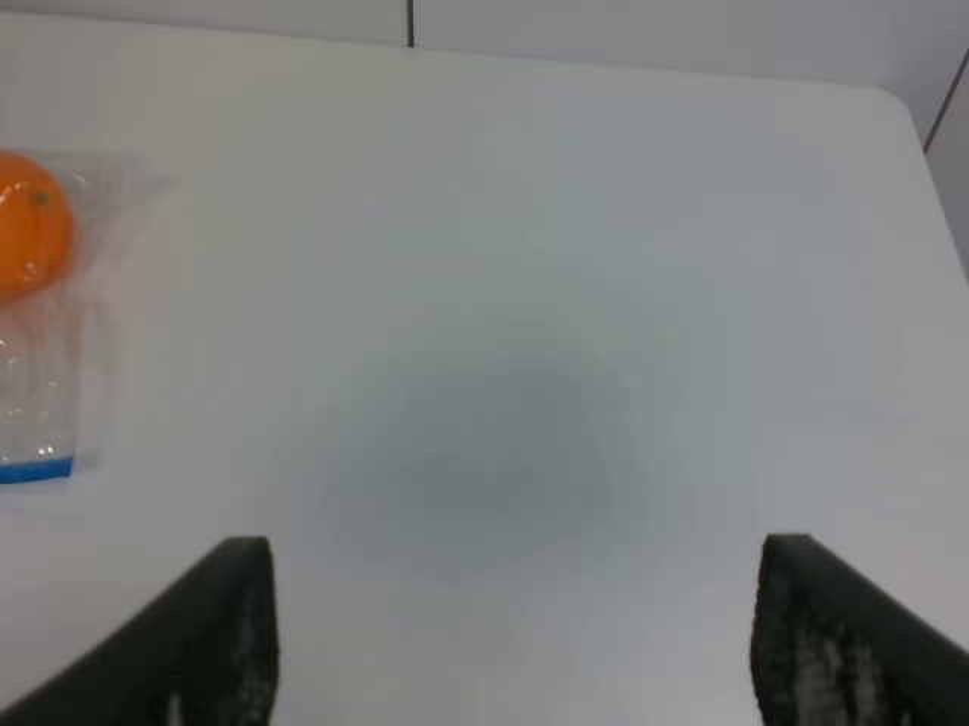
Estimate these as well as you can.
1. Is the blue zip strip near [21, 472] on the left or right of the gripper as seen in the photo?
Left
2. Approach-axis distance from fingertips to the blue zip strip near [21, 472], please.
11.3 in
